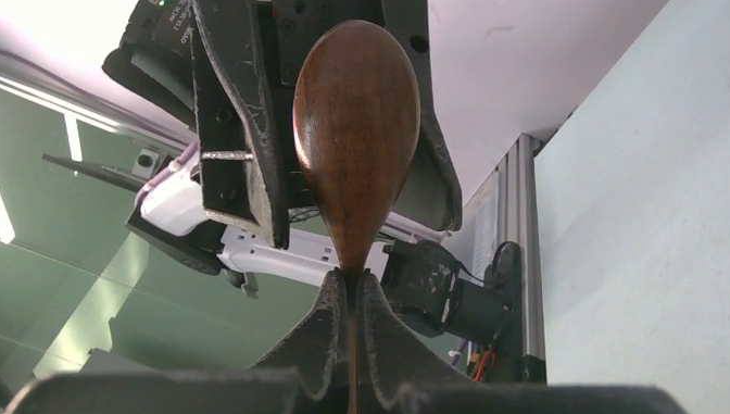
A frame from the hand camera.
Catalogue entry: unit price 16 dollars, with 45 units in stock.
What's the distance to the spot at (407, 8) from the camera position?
Around 185 mm.

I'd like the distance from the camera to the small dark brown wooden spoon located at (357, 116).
Around 114 mm.

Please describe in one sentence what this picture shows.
A dark gripper holds a brown wooden spoon upright in front of another robotic arm, with a pale flat surface to the right.

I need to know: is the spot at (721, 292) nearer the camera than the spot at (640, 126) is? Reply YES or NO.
YES.

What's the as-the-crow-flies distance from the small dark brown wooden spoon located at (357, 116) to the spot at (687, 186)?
Around 341 mm.

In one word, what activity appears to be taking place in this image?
Grasping

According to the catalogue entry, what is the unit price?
The unit price is 16 dollars.

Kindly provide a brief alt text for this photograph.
Wooden spoon held between gripper fingers

